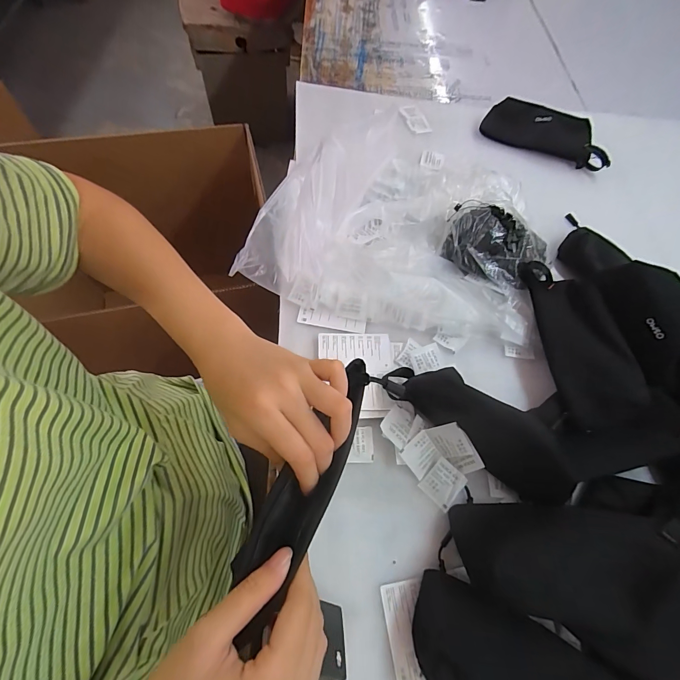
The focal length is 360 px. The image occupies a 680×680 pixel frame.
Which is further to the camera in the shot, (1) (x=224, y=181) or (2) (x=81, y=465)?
(1) (x=224, y=181)

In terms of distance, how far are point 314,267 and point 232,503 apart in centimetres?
28.4

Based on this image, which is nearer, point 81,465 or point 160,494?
point 81,465

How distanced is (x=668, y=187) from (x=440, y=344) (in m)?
0.61

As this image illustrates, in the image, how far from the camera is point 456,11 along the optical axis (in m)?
0.93

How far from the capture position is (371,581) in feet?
1.14

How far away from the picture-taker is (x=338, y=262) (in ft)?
1.45

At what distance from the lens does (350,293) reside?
0.46 metres

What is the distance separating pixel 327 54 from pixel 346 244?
613 millimetres

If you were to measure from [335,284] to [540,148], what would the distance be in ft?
1.68

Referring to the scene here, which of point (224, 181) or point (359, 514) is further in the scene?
point (224, 181)

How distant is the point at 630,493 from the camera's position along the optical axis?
0.39 meters

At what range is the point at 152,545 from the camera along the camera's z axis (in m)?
0.27

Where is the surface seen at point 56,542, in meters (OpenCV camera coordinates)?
(-0.180, 0.128, 0.227)

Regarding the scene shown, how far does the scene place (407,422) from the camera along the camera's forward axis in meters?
0.41

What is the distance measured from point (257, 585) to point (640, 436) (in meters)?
0.43

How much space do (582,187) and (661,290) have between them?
312mm

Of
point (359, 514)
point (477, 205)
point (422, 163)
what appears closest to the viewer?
point (359, 514)

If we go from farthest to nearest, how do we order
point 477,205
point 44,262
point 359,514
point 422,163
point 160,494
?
point 422,163 > point 477,205 > point 359,514 > point 160,494 > point 44,262

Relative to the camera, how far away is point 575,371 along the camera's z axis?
1.396 feet

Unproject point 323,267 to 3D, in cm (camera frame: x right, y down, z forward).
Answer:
(-2.1, -9.1, 45.3)

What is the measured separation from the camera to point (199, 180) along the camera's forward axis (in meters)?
1.06

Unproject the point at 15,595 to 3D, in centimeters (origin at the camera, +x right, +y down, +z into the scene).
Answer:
(-17.7, 13.9, 19.6)
